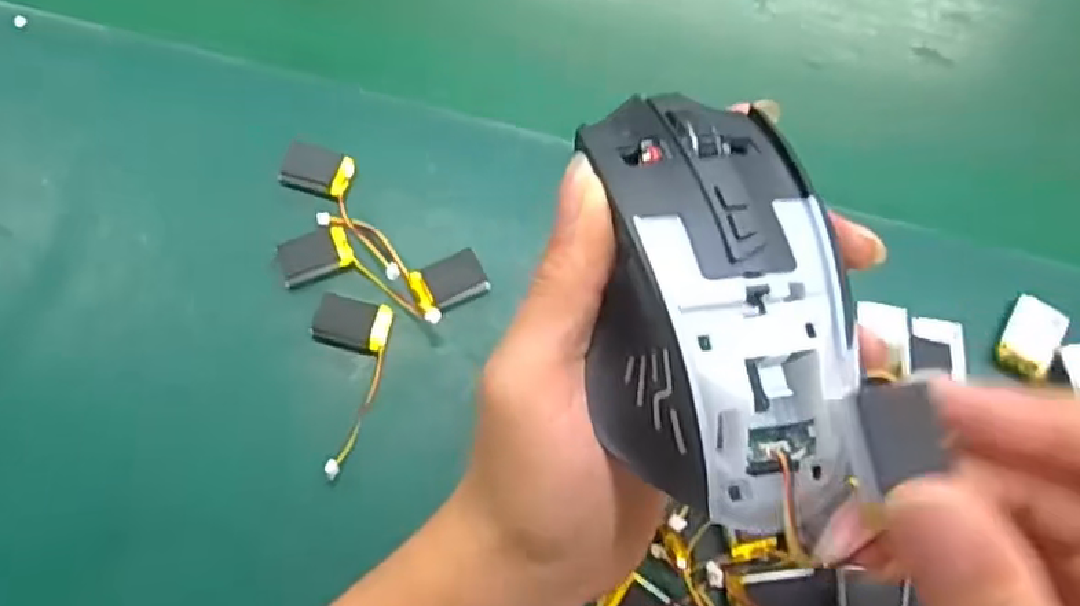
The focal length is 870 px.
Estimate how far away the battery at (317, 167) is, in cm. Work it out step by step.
Endpoints: (282, 161), (353, 181)
Real span: about 3.4 cm
Span in the image = sqrt((353 - 282)^2 + (181 - 161)^2) = 74 px
Depth = focal length * real span / span in the image = 870 * 3.4 / 74 = 40.0 cm
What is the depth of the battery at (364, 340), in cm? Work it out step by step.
Endpoints: (365, 301), (328, 481)
Real span: about 7.6 cm
Span in the image = sqrt((365 - 328)^2 + (481 - 301)^2) = 184 px
Depth = focal length * real span / span in the image = 870 * 7.6 / 184 = 35.9 cm
